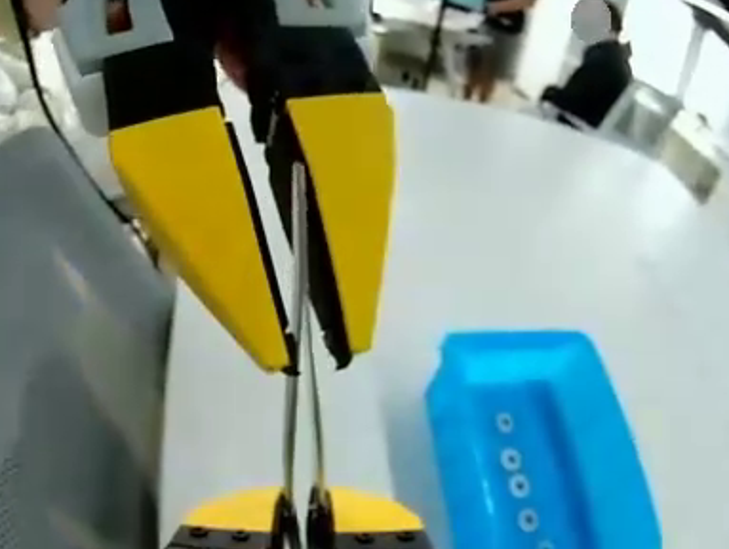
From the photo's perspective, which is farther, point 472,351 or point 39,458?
point 472,351

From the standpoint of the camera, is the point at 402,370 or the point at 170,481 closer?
the point at 170,481

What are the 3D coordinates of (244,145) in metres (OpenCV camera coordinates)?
(-0.138, -0.153, 0.446)

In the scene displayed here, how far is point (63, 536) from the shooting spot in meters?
0.14

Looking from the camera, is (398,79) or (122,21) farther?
(398,79)

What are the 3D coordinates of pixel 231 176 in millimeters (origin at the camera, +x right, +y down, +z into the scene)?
(-22, -17, 63)

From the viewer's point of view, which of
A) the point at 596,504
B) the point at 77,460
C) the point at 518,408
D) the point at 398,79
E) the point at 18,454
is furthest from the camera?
the point at 398,79

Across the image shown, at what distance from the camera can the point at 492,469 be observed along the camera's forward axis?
0.739 feet

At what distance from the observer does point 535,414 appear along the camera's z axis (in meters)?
0.26

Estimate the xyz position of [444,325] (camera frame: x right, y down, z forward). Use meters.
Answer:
(0.063, 0.039, 0.308)

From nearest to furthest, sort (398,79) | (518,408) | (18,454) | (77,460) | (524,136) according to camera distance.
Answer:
(18,454) < (77,460) < (518,408) < (524,136) < (398,79)

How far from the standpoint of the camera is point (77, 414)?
7.16 inches

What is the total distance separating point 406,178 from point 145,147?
41.6 cm

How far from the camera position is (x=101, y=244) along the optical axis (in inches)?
8.57

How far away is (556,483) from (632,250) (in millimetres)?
395

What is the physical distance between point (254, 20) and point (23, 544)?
25.1cm

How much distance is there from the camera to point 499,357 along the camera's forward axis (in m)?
0.25

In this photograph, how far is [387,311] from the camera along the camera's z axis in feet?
1.00

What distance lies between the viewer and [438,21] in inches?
59.99

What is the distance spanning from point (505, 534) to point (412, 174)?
38.5cm

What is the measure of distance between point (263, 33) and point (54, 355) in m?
0.21

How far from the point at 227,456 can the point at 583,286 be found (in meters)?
0.37

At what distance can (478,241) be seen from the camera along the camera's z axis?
39.8cm
